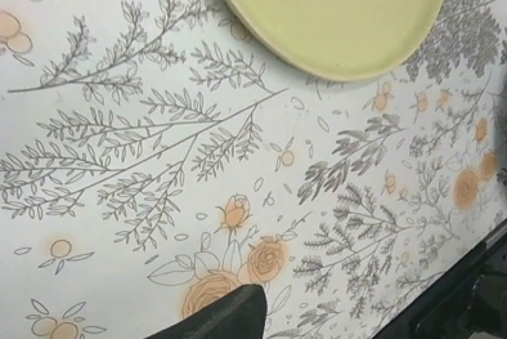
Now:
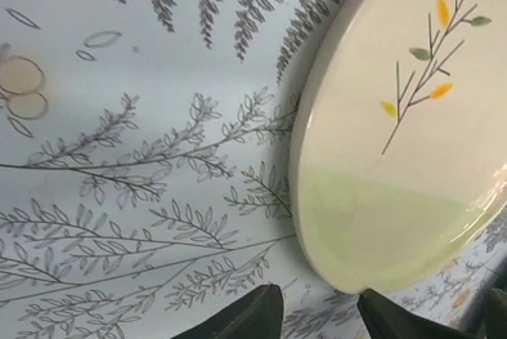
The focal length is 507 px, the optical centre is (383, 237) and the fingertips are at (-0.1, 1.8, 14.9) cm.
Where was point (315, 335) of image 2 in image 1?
[344, 187]
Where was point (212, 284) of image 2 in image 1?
[223, 153]
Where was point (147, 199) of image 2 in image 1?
[133, 93]
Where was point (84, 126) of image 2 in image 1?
[61, 49]
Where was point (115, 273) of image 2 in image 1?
[143, 157]
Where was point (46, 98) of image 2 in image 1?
[27, 35]
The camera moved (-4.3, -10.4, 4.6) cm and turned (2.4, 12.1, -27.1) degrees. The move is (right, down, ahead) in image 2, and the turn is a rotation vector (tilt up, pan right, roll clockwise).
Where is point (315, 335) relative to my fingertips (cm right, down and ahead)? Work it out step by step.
Same point in image 1: (344, 187)
Lens distortion: small
Without the rotation = (344, 187) rotated by (-2.4, -12.1, 27.1) degrees = (261, 168)
Disparity in y = 168 - 335 = -167 px
Pixels from centre = 168 - 237 = -69 px
Depth = (focal length * move down - pixels from centre * move ahead) / disparity = (507 * (-10.4) - (-69) * 4.6) / (-167) = (-5272.8 - (-317.4)) / (-167) = -4955.4 / (-167) = 29.7 cm
Right of the camera = (x - centre x) * depth / focal length = (315 - 383) * 29.7 / 507 = -4.0 cm
Down from the camera = (y - centre y) * depth / focal length = (335 - 237) * 29.7 / 507 = 5.7 cm
Offset = (right, down, depth) - fingertips = (-4.0, 5.7, 29.7) - (-0.1, 1.8, 14.9) = (-3.9, 3.9, 14.8) cm
Between the fingers? no
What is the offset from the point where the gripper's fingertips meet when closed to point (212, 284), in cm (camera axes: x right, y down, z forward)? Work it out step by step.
Same point in image 1: (223, 153)
Lens distortion: small
Without the rotation = (223, 153) rotated by (-2.4, -12.1, 27.1) degrees = (159, 74)
Disparity in y = 74 - 284 = -210 px
Pixels from centre = 74 - 237 = -163 px
Depth = (focal length * move down - pixels from centre * move ahead) / disparity = (507 * (-10.4) - (-163) * 4.6) / (-210) = (-5272.8 - (-749.8)) / (-210) = -4523 / (-210) = 21.5 cm
Right of the camera = (x - centre x) * depth / focal length = (212 - 383) * 21.5 / 507 = -7.3 cm
Down from the camera = (y - centre y) * depth / focal length = (284 - 237) * 21.5 / 507 = 2.0 cm
Offset = (right, down, depth) - fingertips = (-7.3, 2.0, 21.5) - (-0.1, 1.8, 14.9) = (-7.2, 0.2, 6.6) cm
Between the fingers? no
